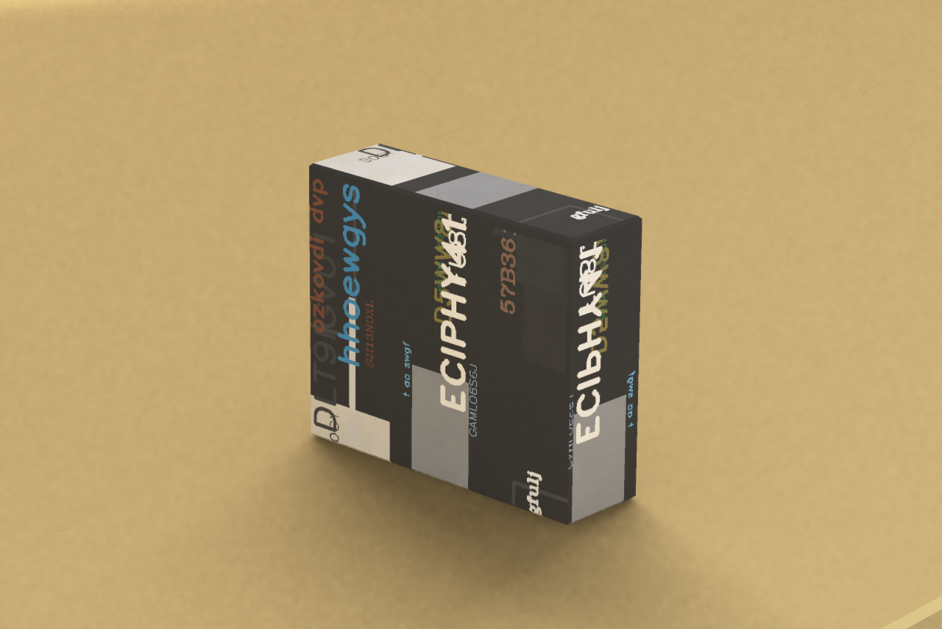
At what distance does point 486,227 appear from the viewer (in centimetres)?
91.6

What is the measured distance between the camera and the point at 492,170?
120.9 centimetres

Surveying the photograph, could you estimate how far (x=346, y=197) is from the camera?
0.949 m

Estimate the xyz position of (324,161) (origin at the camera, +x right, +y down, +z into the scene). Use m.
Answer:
(-0.038, -0.040, 0.957)

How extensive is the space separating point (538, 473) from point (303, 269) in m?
0.206

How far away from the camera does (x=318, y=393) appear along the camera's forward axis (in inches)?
38.36

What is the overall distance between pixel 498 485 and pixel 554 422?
1.13 inches

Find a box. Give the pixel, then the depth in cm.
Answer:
[475,330], 92.8 cm

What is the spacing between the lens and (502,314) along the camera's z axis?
0.920 m

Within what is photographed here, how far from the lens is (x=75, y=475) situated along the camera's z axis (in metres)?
0.952

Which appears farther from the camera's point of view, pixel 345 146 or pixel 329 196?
pixel 345 146

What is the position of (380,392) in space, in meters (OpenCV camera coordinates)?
(-0.023, 0.020, 0.957)

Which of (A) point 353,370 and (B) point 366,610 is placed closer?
(B) point 366,610

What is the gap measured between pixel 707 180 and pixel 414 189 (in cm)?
28.1

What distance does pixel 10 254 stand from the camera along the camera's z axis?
1.123 m

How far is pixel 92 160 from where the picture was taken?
1216mm

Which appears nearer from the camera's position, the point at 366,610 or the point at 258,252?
the point at 366,610

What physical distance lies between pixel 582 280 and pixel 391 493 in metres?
0.082
